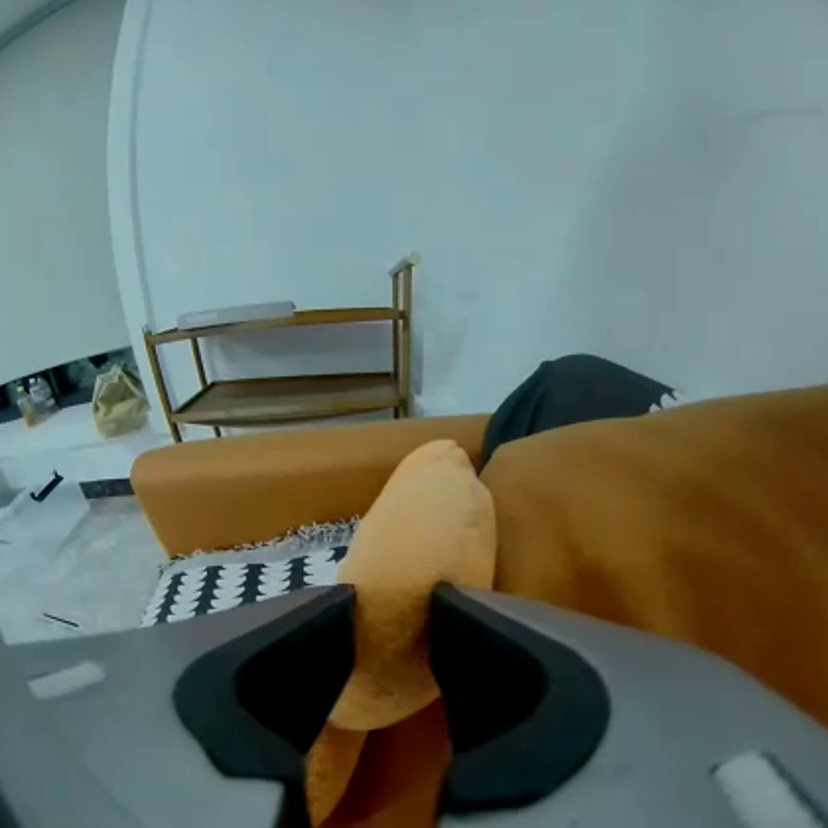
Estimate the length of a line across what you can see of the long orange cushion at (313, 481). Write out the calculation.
Actual size ≈ 14.0 cm
Edge pixels: (305, 429), (321, 524)
Size in pixels = √((321 - 305)² + (524 - 429)²) = 96 px
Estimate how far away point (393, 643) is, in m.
0.102
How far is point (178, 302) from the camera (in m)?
0.808
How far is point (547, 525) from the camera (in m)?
0.177
